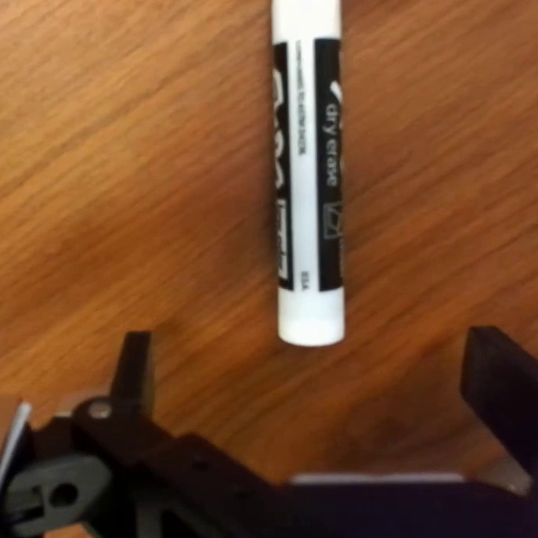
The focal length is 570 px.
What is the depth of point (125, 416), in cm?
11.3
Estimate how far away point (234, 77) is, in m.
0.159
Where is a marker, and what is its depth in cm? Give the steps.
Pixel: (310, 315)
Edges: (275, 173), (342, 172)
Apparent size = sqrt((342 - 275)^2 + (173 - 172)^2) = 67 px
Real size ≈ 1.8 cm
Distance = focal length * real size / apparent size = 570 * 1.8 / 67 = 15.3 cm
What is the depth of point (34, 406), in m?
0.183
